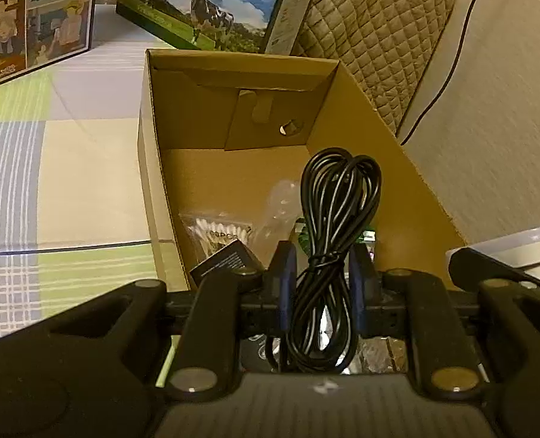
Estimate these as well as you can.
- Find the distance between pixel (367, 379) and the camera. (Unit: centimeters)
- About 6.5 centimeters.
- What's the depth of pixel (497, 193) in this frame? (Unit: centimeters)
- Roughly 80.9 centimeters from the viewpoint.
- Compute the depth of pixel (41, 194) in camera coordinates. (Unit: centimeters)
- It's 40.9 centimeters away.
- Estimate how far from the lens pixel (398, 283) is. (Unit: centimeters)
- Close to 10.5 centimeters.
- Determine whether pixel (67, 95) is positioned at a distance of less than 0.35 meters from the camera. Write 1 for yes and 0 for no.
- 0
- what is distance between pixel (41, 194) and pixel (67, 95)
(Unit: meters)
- ~0.156 meters
